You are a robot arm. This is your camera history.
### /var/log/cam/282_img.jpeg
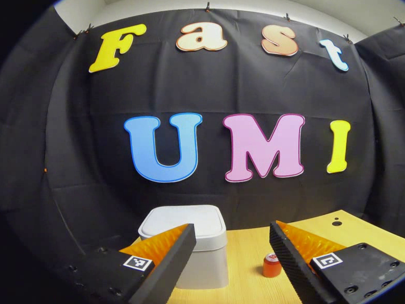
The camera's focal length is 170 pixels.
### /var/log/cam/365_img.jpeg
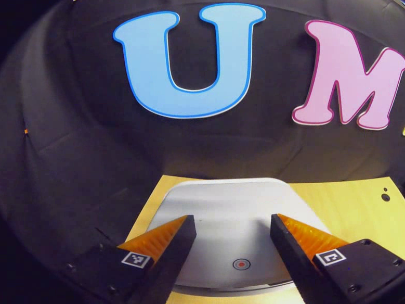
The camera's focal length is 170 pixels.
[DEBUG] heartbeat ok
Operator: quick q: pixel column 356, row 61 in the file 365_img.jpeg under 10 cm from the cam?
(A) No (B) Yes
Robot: A
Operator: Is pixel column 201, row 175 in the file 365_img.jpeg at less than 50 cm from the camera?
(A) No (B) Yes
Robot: A
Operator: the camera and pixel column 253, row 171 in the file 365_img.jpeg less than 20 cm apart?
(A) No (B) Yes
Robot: A
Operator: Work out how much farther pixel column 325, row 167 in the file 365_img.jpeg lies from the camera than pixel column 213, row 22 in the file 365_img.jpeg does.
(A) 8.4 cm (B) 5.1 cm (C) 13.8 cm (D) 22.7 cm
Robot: D
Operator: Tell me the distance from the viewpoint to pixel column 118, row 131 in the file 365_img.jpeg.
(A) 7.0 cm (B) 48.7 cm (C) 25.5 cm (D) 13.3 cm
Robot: B
